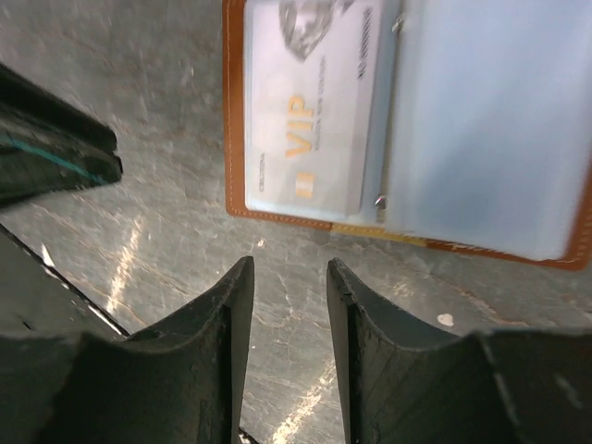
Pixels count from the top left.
which way should the card holder at (426, 153) move sideways to be horizontally centered in the image? one word please. -> left
In the picture, would the credit card be moved right or left to get to the card holder at (426, 153)? -> right
If the robot picked up the credit card and carried it over to the card holder at (426, 153), would it move up or down in the image? -> down
